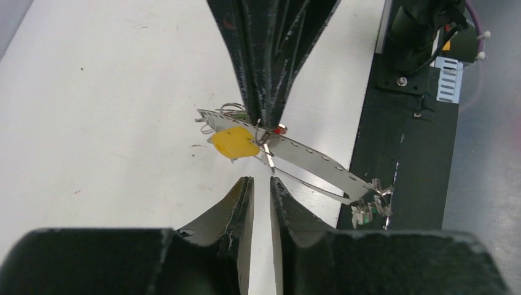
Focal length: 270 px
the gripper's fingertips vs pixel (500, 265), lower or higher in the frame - higher
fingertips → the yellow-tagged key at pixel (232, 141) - 3.1 cm
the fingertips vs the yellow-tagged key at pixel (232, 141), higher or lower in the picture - lower
